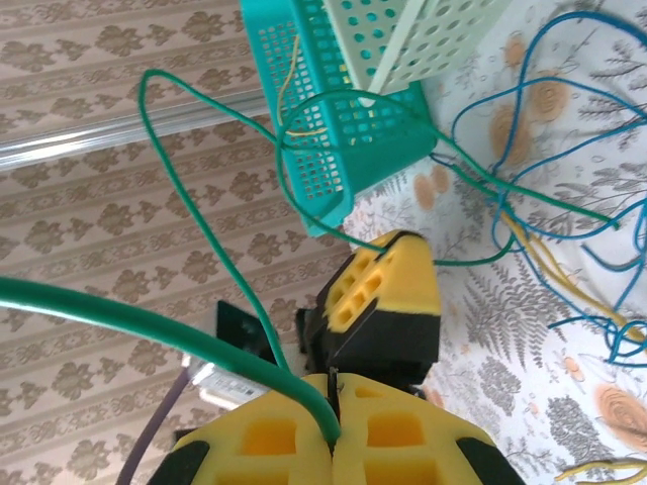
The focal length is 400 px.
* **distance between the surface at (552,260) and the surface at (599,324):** 4.8 centimeters.
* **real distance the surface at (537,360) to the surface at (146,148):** 81.3 centimeters.
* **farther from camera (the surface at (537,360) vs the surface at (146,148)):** The surface at (146,148).
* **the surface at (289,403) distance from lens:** 7.4 centimeters.
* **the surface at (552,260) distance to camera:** 26.5 centimeters.
